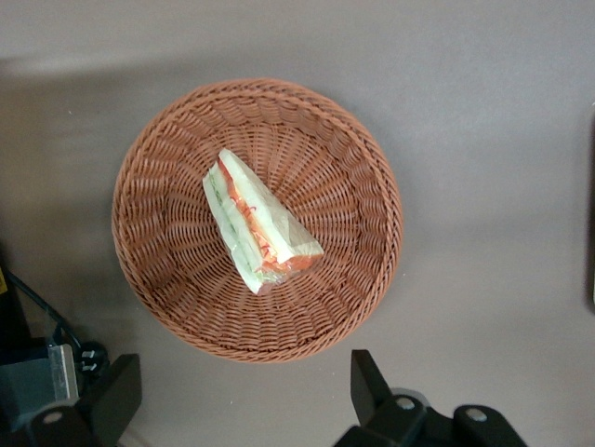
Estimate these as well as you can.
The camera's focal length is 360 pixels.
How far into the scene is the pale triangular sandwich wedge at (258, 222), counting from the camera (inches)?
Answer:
12.1 in or so.
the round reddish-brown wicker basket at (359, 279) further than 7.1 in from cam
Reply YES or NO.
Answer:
YES.
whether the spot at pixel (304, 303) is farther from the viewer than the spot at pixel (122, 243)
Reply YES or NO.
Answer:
YES.
